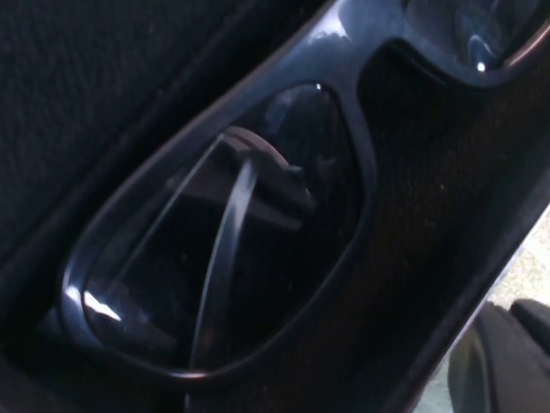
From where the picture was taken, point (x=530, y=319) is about 4.0 in away.
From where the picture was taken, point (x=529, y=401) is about 3.0 in away.
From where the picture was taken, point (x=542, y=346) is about 3.6 in away.
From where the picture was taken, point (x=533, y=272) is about 5.5 in away.
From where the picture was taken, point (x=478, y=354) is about 3.7 in away.
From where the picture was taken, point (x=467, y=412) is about 4.0 in away.
